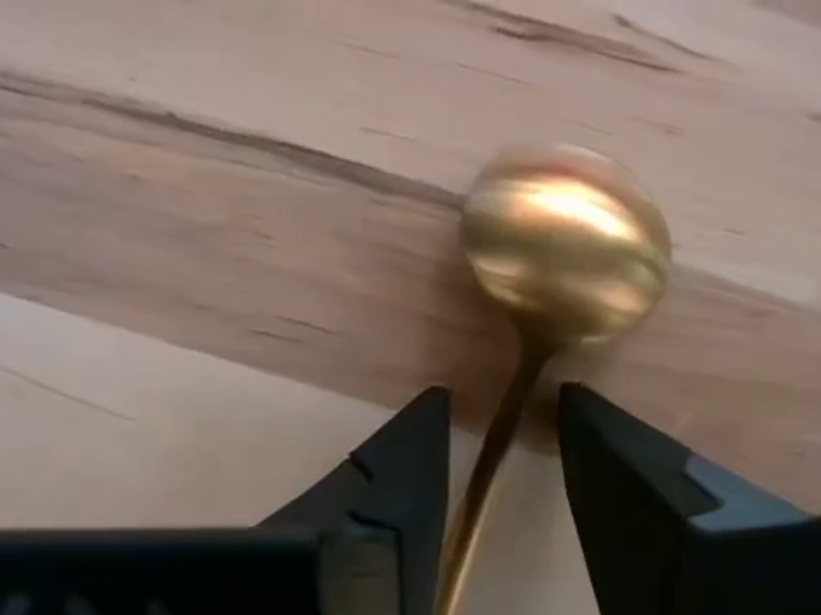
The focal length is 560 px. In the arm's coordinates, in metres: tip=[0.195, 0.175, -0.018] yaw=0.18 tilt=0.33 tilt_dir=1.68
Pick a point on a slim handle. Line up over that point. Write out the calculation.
Slim handle: pixel (497, 454)
Where the gripper would land: (506, 407)
Error right in the picture ≈ -0.002 m
Error up in the picture ≈ -0.007 m
Picture right, in the arm's axes = (cos(yaw), sin(yaw)) = (cos(0.18), sin(0.18)) = (0.984, 0.179)
Picture up, in the arm's axes = (-sin(yaw), cos(yaw)) = (-0.179, 0.984)
Move = error right × picture right + error up × picture up = -0.002 × (0.984, 0.179) + (-0.007) × (-0.179, 0.984) = (-0.001, -0.007) m
New position = tip + move = (0.195, 0.175) + (-0.001, -0.007) = (0.194, 0.168) m
Distance to move = √((-0.001)² + (-0.007)²) = 0.007 m
Lined up before moving (within 0.02 m)? 0.007 < 0.02, so yes
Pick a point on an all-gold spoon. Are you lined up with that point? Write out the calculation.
All-gold spoon: pixel (568, 243)
Where the gripper would land: (506, 407)
Error right in the picture ≈ 0.008 m
Error up in the picture ≈ 0.030 m
Picture right, in the arm's axes = (cos(yaw), sin(yaw)) = (cos(0.18), sin(0.18)) = (0.984, 0.179)
Picture up, in the arm's axes = (-sin(yaw), cos(yaw)) = (-0.179, 0.984)
Move = error right × picture right + error up × picture up = 0.008 × (0.984, 0.179) + 0.030 × (-0.179, 0.984) = (0.003, 0.031) m
New position = tip + move = (0.195, 0.175) + (0.003, 0.031) = (0.198, 0.206) m
Distance to move = √(0.003² + 0.031²) = 0.031 m
Lined up (within 0.02 m)? 0.031 ≥ 0.02, so no
